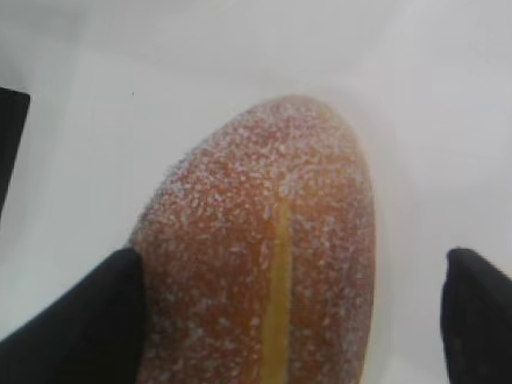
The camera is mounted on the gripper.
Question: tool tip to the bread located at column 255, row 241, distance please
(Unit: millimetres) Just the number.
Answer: 13

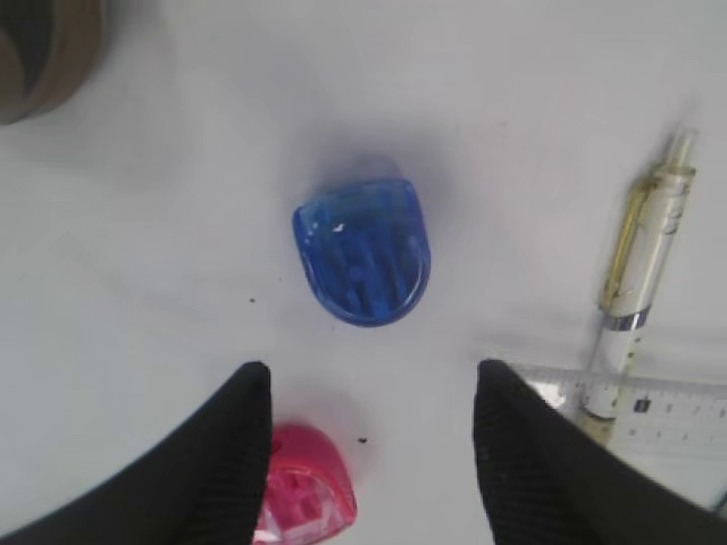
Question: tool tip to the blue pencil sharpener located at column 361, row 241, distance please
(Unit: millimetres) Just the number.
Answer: 49

